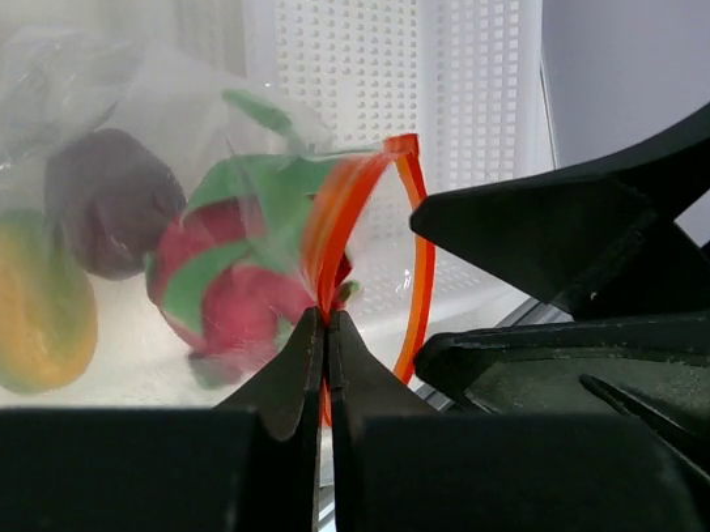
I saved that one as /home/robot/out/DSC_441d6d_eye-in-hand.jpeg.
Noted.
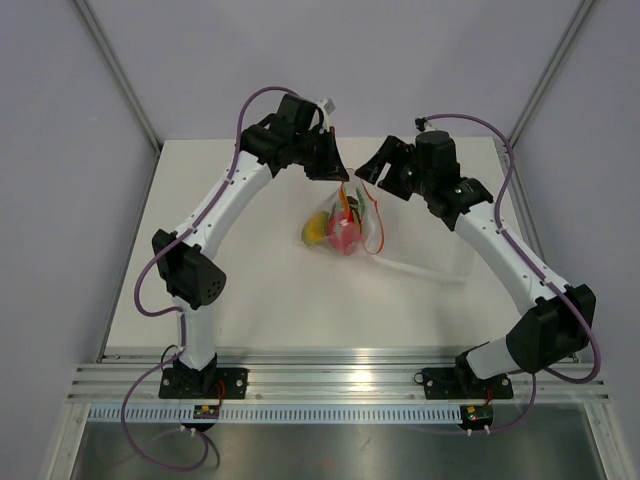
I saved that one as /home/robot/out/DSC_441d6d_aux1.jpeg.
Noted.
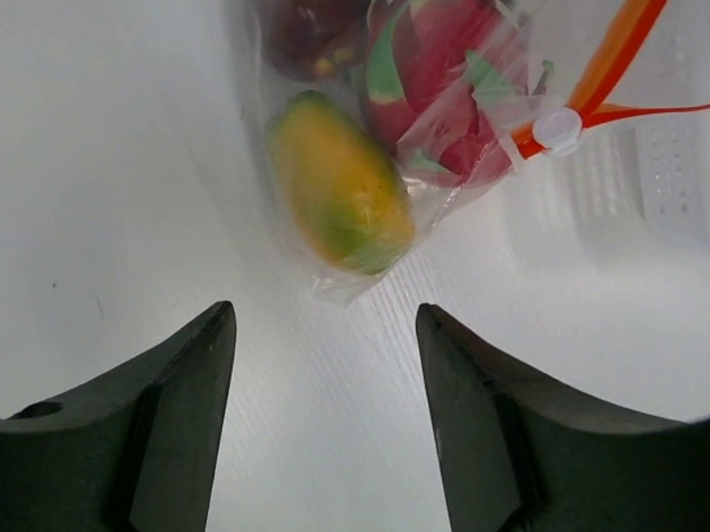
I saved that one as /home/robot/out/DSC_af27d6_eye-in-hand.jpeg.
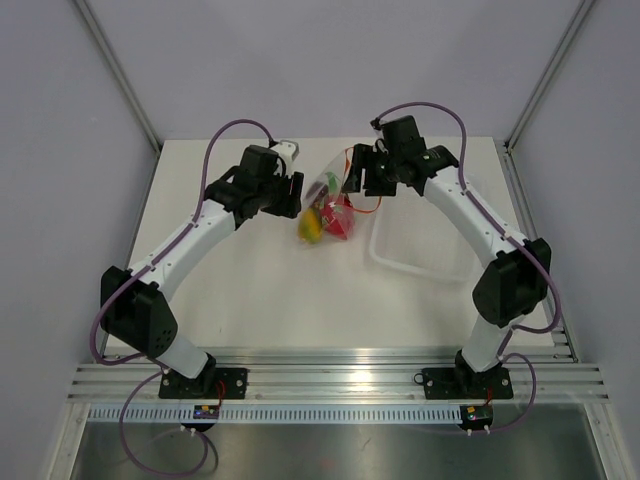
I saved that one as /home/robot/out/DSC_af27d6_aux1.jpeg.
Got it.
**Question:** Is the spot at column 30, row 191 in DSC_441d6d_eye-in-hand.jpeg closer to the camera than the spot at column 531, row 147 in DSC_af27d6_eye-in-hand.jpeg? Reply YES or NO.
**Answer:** NO

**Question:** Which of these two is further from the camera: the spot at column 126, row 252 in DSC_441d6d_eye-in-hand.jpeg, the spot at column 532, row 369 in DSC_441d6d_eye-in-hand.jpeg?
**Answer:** The spot at column 126, row 252 in DSC_441d6d_eye-in-hand.jpeg

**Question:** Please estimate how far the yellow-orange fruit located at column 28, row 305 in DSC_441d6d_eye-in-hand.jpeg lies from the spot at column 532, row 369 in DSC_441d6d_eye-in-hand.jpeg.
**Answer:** About 11.8 inches

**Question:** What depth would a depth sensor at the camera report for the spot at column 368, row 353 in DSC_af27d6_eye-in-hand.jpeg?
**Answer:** About 13.5 inches

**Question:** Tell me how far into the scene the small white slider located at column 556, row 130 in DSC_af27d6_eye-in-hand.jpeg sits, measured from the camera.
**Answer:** About 7.0 inches

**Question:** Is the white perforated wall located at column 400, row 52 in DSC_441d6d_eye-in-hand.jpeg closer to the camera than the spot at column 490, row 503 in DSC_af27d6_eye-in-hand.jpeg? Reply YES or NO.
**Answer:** NO

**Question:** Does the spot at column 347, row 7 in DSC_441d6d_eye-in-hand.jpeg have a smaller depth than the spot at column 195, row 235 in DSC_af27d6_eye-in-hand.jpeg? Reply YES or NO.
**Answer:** NO

